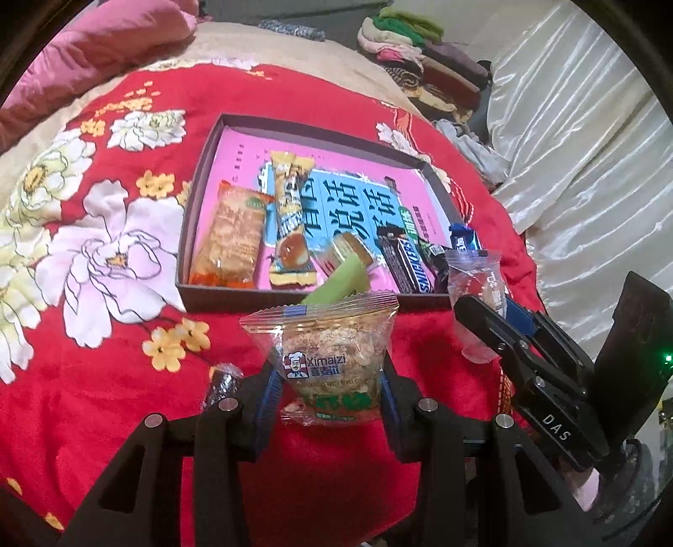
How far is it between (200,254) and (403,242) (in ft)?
0.588

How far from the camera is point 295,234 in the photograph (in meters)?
0.185

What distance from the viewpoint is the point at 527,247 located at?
127.8cm

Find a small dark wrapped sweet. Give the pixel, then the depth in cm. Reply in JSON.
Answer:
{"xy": [223, 385], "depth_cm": 13.4}

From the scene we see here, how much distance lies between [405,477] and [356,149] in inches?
14.69

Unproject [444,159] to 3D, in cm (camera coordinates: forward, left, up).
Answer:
(46.7, -23.9, 27.3)

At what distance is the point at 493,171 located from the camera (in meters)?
1.168

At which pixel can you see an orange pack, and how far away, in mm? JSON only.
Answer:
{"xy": [231, 236], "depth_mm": 171}

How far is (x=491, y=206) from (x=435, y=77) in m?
1.491

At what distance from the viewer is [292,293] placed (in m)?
0.162

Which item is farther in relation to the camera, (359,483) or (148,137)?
(148,137)

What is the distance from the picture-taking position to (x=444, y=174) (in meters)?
0.417

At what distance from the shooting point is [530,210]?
3.614 ft

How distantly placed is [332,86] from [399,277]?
0.530m

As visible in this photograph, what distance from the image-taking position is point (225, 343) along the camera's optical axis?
0.504 feet

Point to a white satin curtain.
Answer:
(589, 147)

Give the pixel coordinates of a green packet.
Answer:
(337, 286)

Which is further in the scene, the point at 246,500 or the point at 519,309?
the point at 519,309

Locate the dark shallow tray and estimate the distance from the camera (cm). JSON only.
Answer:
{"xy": [198, 202], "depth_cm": 18.8}

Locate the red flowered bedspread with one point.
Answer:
(105,253)

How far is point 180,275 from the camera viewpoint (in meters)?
0.142

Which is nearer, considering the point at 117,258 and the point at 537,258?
the point at 117,258

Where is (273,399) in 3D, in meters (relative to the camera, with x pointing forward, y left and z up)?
(0.090, 0.022, -0.042)
